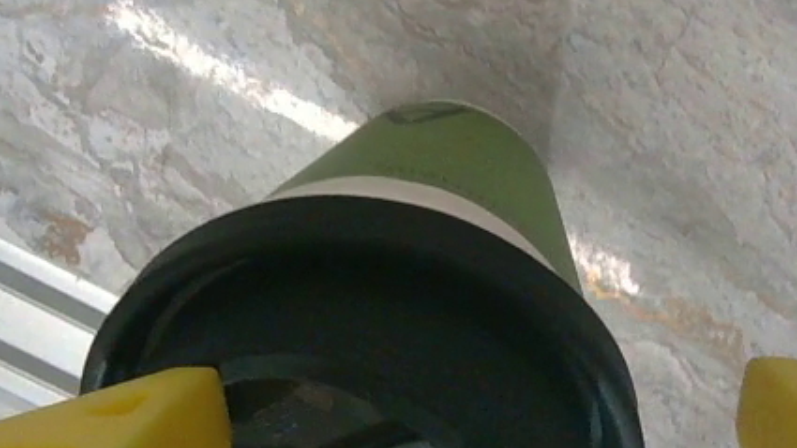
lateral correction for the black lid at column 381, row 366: left
